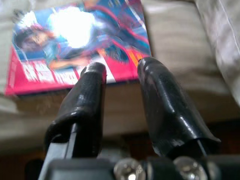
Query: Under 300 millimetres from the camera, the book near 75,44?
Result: Yes
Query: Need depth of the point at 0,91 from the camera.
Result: Estimated at 21.5 centimetres.
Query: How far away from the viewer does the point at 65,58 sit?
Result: The point at 65,58 sits about 21.4 centimetres away.
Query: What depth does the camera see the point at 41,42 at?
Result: Roughly 23.0 centimetres.
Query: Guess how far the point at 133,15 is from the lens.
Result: Estimated at 22.4 centimetres.
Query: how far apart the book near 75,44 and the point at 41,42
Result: It's about 5.7 centimetres.
